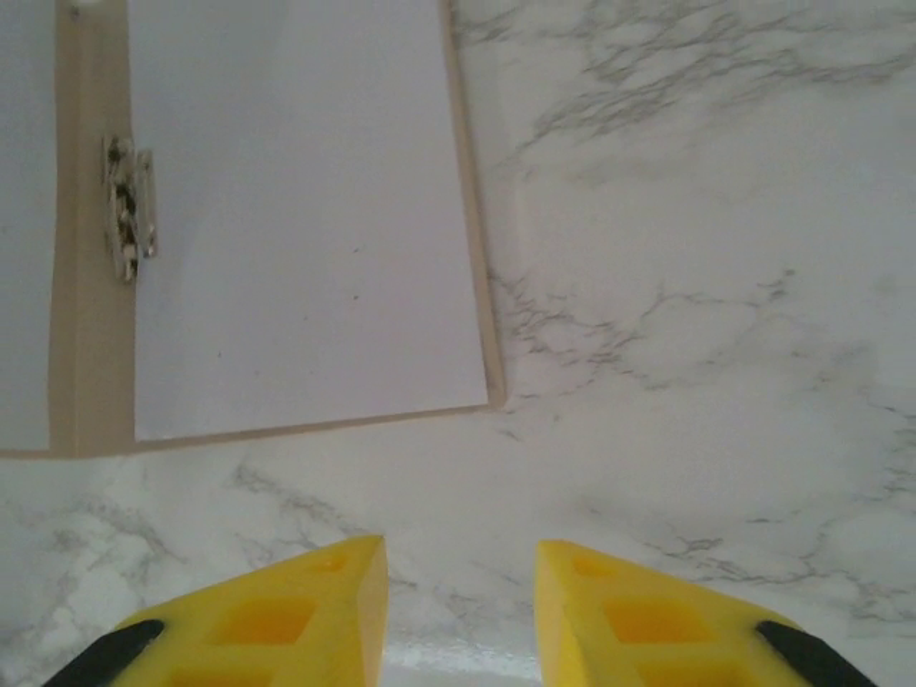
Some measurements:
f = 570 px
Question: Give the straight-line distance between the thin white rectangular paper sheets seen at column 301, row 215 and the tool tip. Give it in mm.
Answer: Approx. 268 mm

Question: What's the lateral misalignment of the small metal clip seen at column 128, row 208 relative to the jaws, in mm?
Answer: Left 215 mm

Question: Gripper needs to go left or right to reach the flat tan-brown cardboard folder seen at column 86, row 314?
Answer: Left

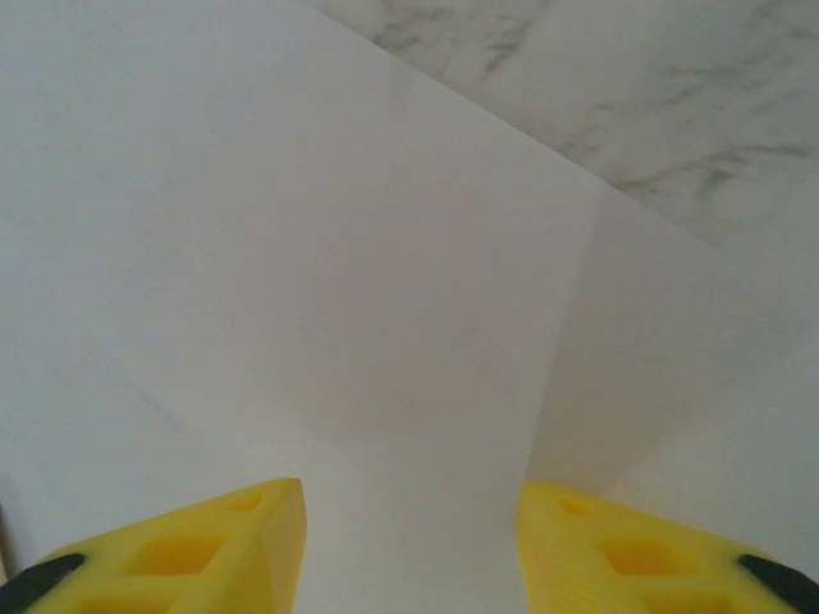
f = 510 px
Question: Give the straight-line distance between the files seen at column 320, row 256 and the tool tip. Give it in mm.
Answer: Approx. 52 mm

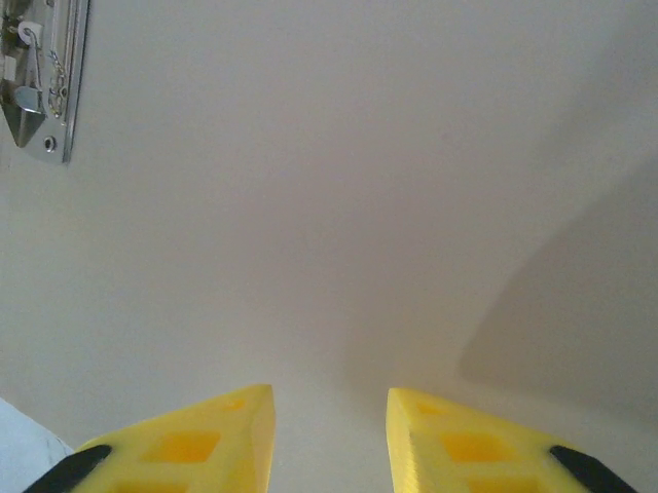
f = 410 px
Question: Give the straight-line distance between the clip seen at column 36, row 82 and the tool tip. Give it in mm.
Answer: Approx. 158 mm

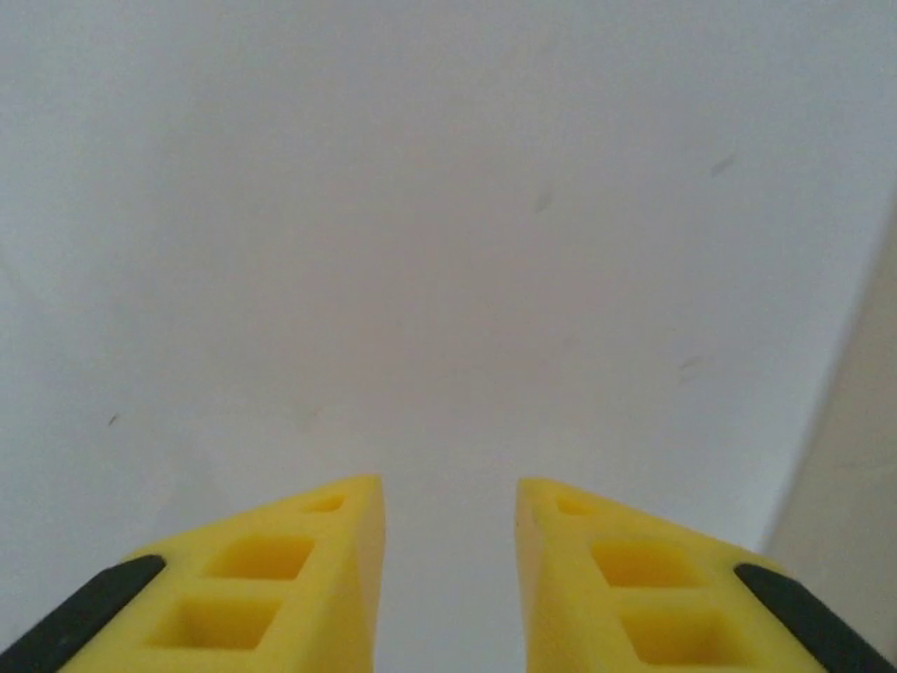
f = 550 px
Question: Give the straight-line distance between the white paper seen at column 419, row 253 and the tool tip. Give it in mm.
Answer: Approx. 49 mm

